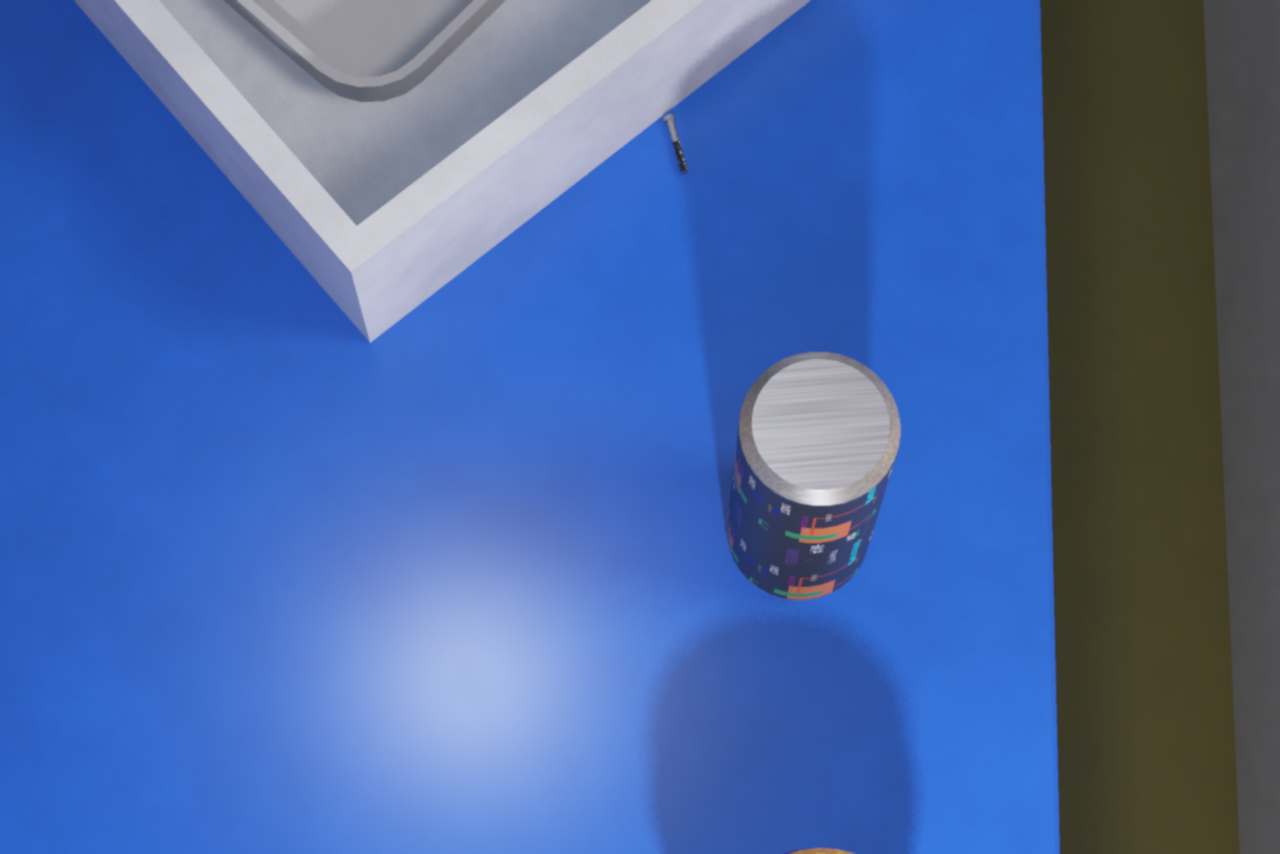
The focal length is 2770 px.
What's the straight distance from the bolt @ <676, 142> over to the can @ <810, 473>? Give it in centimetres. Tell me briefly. I'd say 22.1 cm.
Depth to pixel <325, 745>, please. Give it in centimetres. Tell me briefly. Its depth is about 100.7 cm.
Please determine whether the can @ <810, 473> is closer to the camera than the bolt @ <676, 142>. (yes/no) Yes
